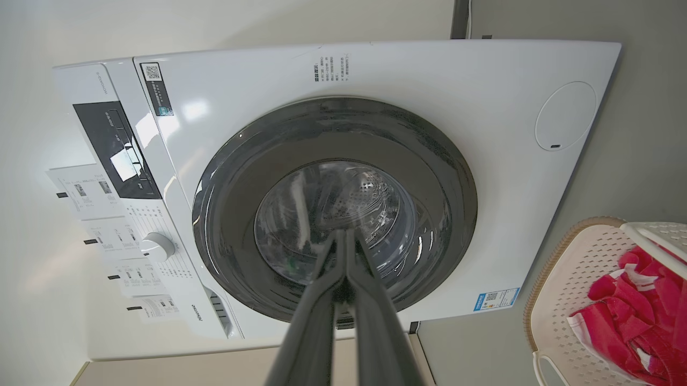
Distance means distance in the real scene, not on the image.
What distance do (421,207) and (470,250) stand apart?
19.2 centimetres

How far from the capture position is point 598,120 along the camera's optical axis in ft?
1.46

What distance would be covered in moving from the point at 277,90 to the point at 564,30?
1.761 ft

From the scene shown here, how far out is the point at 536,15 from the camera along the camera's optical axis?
53.0 centimetres

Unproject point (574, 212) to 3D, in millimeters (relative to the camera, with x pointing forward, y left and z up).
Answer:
(518, -458, 10)

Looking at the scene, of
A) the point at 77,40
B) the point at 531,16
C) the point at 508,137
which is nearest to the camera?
the point at 508,137

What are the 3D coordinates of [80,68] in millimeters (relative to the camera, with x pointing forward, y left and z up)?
(348, 353, 202)

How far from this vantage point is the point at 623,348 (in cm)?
39.8

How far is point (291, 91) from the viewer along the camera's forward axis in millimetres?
387

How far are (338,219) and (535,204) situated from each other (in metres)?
0.39

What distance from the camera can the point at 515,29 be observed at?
59.5 cm

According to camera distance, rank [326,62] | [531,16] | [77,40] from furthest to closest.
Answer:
[77,40], [531,16], [326,62]

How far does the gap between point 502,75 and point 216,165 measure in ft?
1.44

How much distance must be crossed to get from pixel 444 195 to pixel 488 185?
0.334 feet

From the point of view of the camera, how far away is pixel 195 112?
38.6 cm

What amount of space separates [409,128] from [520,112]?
19.0cm

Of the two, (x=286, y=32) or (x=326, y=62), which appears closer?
(x=326, y=62)

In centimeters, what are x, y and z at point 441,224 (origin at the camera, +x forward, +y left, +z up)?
(48.9, -18.2, -1.4)

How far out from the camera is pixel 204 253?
0.48 m

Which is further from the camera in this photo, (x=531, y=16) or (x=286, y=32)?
(x=286, y=32)

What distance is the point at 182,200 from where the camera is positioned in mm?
458

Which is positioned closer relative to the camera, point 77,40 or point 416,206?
point 416,206

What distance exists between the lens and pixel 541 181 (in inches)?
19.32
